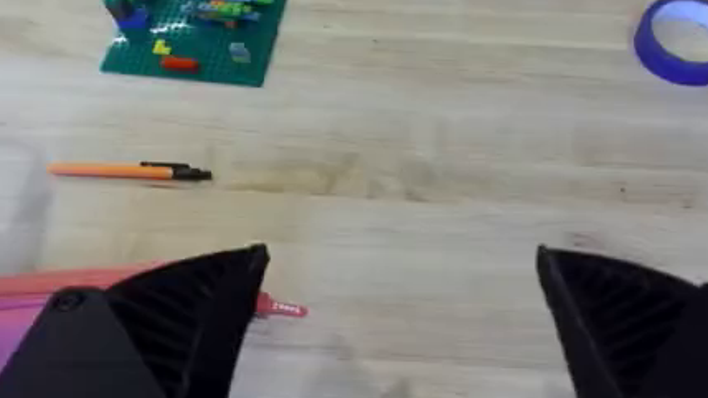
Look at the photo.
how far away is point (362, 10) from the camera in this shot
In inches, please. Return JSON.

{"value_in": 24.6}

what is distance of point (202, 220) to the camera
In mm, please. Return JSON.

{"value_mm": 527}

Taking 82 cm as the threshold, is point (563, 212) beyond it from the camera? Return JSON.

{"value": false}

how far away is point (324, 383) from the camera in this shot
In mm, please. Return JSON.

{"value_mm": 458}

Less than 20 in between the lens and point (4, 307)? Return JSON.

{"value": true}

